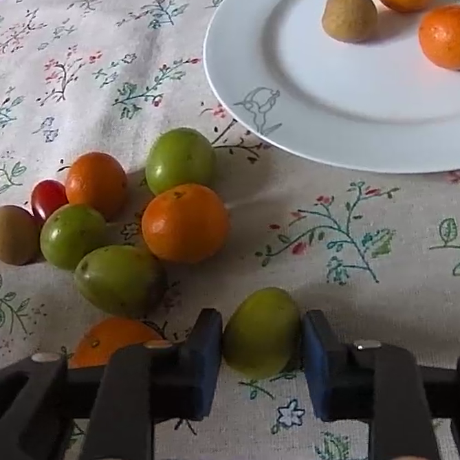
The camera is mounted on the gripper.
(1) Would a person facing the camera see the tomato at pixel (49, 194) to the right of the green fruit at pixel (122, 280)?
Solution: yes
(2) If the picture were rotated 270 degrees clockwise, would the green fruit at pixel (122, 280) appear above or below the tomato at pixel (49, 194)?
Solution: above
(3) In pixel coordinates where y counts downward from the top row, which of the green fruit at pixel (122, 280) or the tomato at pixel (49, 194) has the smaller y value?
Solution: the tomato
